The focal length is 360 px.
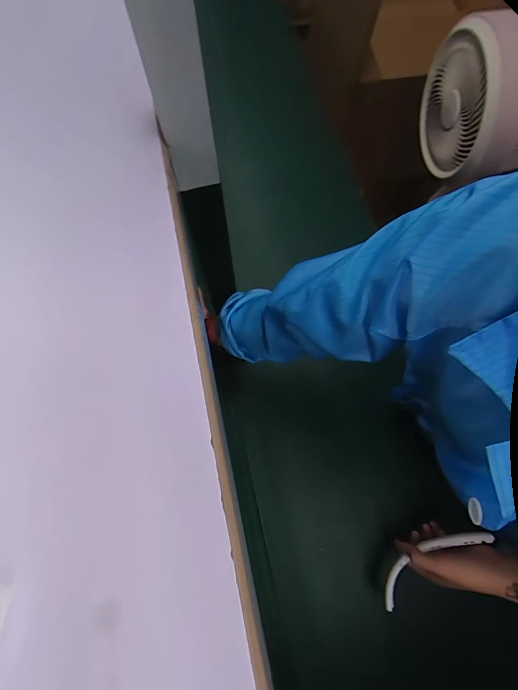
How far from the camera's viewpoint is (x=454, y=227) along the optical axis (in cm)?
23.0

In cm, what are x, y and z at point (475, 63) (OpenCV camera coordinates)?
(40.0, -52.2, 65.7)

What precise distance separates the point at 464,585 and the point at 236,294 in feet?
1.64

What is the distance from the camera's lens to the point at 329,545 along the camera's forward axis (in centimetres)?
64.4

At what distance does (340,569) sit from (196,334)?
0.59 m

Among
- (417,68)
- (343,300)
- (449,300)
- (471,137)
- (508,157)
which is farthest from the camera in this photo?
(417,68)

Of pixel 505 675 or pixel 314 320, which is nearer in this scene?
pixel 314 320

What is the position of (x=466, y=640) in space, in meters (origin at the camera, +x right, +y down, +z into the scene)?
(0.329, 0.470, 0.564)

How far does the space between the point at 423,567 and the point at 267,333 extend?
1.291 ft

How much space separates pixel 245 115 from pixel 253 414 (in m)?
0.95

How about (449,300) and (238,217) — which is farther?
(238,217)

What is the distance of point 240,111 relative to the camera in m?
1.11

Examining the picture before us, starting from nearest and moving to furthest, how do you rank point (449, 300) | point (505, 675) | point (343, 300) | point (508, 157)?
point (449, 300) < point (343, 300) < point (505, 675) < point (508, 157)

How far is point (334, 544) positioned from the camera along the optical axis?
0.64 metres

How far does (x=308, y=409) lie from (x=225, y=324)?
0.951 ft

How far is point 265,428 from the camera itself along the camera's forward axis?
2.312 ft

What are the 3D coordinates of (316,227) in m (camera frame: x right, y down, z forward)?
(0.237, -0.485, 1.463)

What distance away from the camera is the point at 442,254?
238 millimetres

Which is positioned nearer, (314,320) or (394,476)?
(314,320)

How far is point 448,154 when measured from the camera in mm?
801

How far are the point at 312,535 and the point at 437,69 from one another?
99.6cm

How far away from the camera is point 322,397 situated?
0.70 m

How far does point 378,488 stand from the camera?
67.1cm
